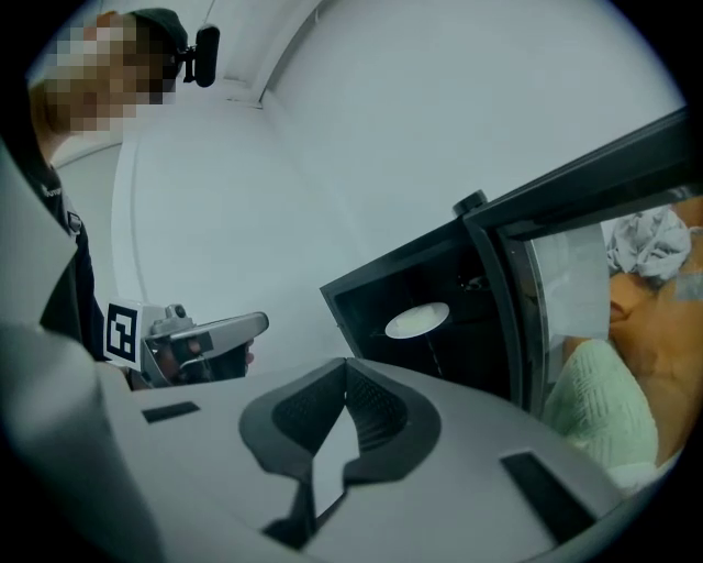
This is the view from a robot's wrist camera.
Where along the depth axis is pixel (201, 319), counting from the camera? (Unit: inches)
19.4 in
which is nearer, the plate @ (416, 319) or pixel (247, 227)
the plate @ (416, 319)
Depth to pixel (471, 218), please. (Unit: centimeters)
12.7 cm
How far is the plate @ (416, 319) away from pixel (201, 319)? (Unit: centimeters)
73.2 cm
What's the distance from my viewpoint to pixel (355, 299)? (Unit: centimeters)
44.0 cm
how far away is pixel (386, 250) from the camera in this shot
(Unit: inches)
33.5 in
